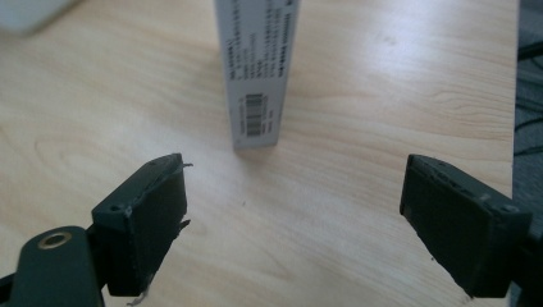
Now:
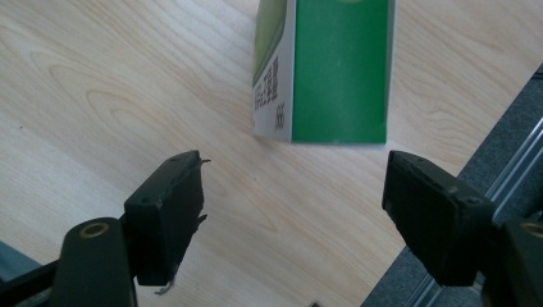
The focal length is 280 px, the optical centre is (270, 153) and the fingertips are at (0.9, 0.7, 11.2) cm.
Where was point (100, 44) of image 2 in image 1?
[61, 97]
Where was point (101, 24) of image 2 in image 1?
[67, 83]
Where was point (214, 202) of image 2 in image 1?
[189, 246]
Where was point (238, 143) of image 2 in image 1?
[216, 163]
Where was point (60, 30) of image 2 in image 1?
[25, 92]
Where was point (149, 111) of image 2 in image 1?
[105, 147]
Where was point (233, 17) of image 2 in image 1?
[199, 58]
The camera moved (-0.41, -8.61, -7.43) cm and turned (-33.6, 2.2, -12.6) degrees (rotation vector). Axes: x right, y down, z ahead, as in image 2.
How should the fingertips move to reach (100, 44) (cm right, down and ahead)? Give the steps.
Match in image 1: (61, 97)
Lens distortion: small
Without the rotation = (61, 97) rotated by (33.6, -2.2, 12.6) degrees = (-13, -217)
Shift in y = -217 − 44 = -261 px
Pixels from centre = -217 − 153 = -370 px
Depth = (focal length × move down − pixels from centre × move ahead) / shift = (280 × (-8.61) − (-370) × (-7.43)) / (-261) = (-2410.8 − 2749.1) / (-261) = -5159.9 / (-261) = 19.8 cm
Right of the camera ≈ -12.2 cm
Down from the camera ≈ -7.8 cm
From the fingertips = (right, down, depth) − fingertips = (-12.2, -7.8, 19.8) − (0.9, 0.7, 11.2) = (-13.1, -8.5, 8.6) cm
If I closed now, would that point be between the fingertips? no
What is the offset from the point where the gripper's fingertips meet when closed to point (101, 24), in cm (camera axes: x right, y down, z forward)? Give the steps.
Match in image 1: (67, 83)
Lens distortion: small
Without the rotation = (67, 83) rotated by (33.6, -2.2, 12.6) degrees = (-11, -248)
Shift in y = -248 − 24 = -272 px
Pixels from centre = -248 − 153 = -401 px
Depth = (focal length × move down − pixels from centre × move ahead) / shift = (280 × (-8.61) − (-401) × (-7.43)) / (-272) = (-2410.8 − 2979.43) / (-272) = -5390.23 / (-272) = 19.8 cm
Right of the camera ≈ -12.1 cm
Down from the camera ≈ -9.2 cm
From the fingertips = (right, down, depth) − fingertips = (-12.1, -9.2, 19.8) − (0.9, 0.7, 11.2) = (-13.0, -9.9, 8.6) cm
If I closed now, would that point be between the fingertips? no
